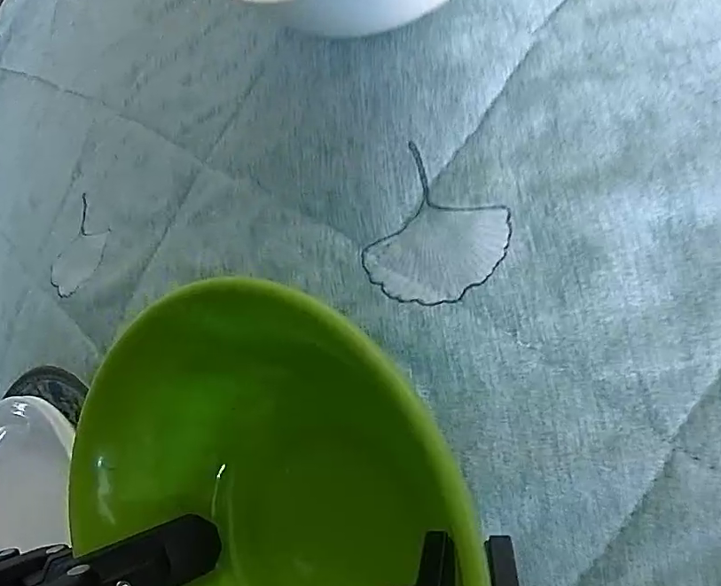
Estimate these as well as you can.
The scene depth at the point at (x=287, y=30) is 215 millimeters.
The point at (x=67, y=344) is at a depth of 240 millimeters.
The point at (x=215, y=72) sits deeper in the scene than the point at (x=462, y=292), by 76 millimeters.
